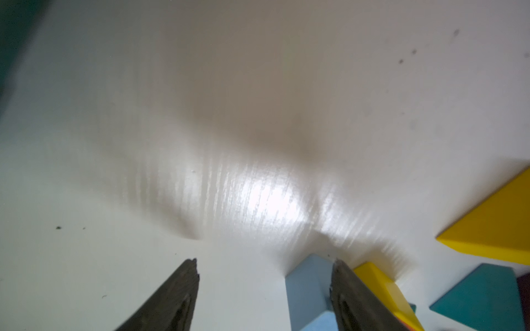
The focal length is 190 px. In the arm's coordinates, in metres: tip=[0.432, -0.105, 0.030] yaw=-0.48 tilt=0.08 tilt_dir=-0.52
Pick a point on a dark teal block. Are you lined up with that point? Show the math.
Dark teal block: pixel (308, 282)
Where the gripper would land: (262, 243)
Gap right in the image ~ 0.024 m
Gap up in the image ~ -0.017 m
Image right, in the arm's axes = (cos(yaw), sin(yaw)) = (cos(-0.48), sin(-0.48)) = (0.887, -0.462)
Image up, in the arm's axes = (-sin(yaw), cos(yaw)) = (0.462, 0.887)
Move = gap right * image right + gap up * image up = 0.024 * (0.887, -0.462) + (-0.017) * (0.462, 0.887) = (0.013, -0.026) m
Goal = tip + move = (0.432, -0.105) + (0.013, -0.026) = (0.445, -0.131) m
Distance to move = sqrt(0.013**2 + (-0.026)**2) = 0.029 m
Lined up (within 0.02 m)? 0.029 >= 0.02, so no
